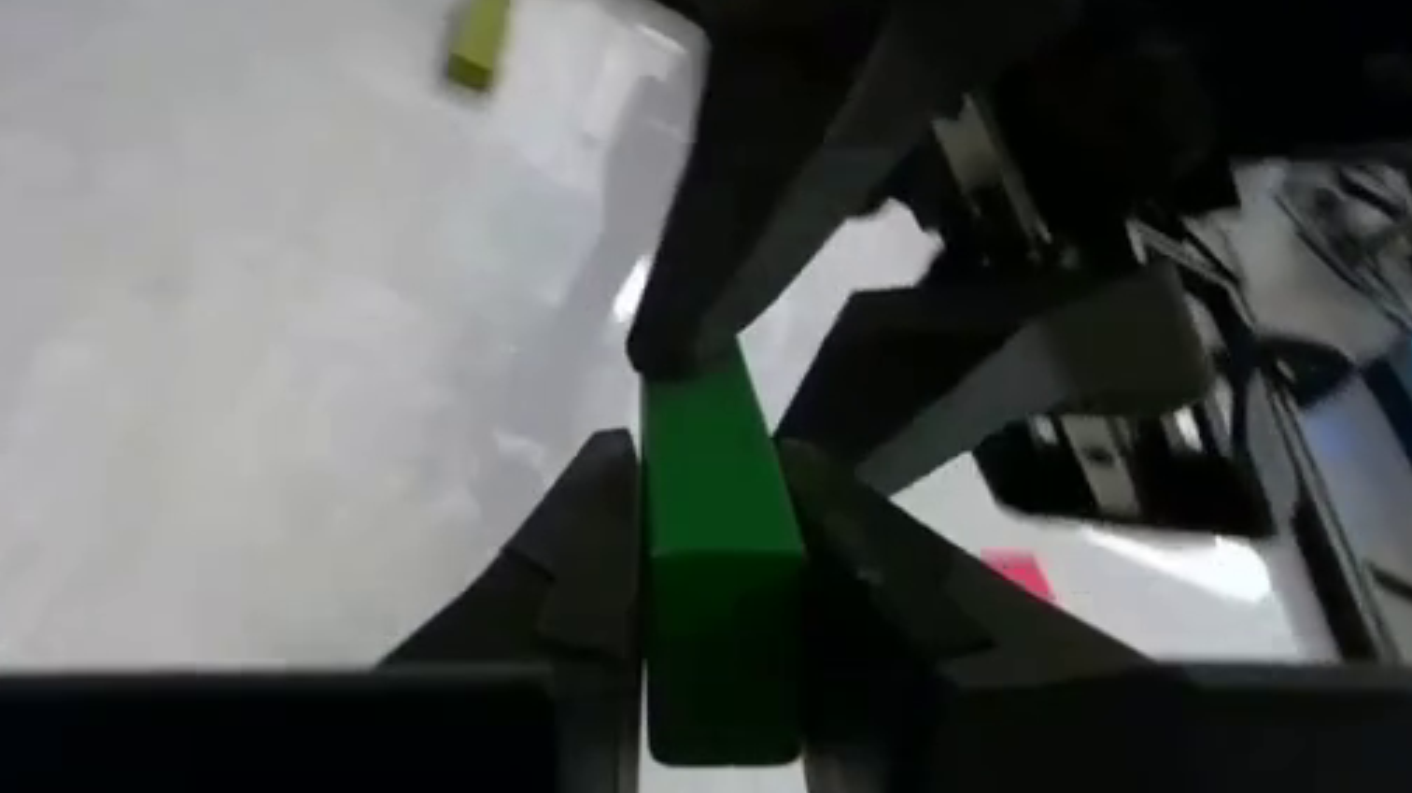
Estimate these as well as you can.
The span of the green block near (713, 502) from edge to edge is 0.014 m.
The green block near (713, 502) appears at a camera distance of 0.085 m.
